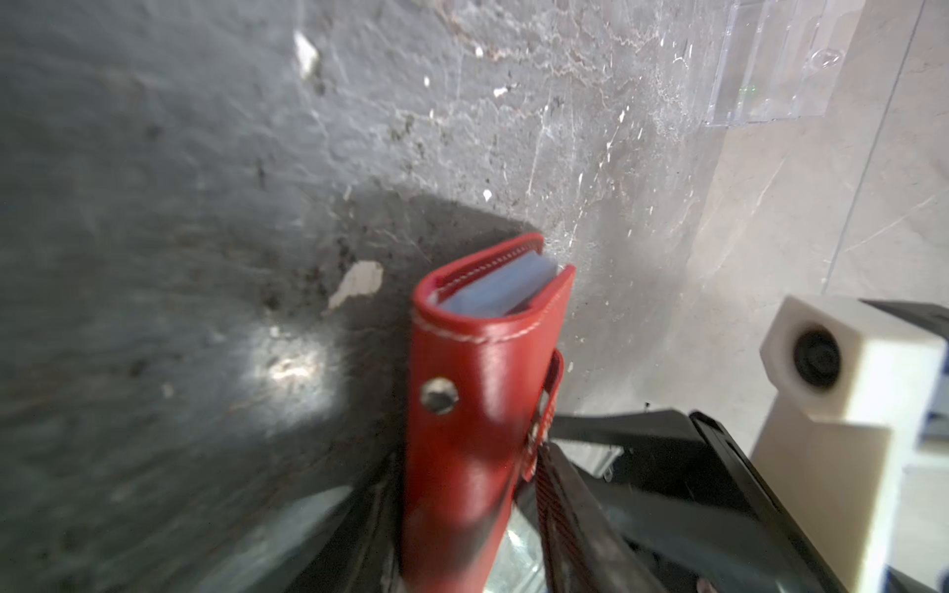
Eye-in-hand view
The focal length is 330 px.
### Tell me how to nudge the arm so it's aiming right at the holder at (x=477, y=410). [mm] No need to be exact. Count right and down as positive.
2, -34

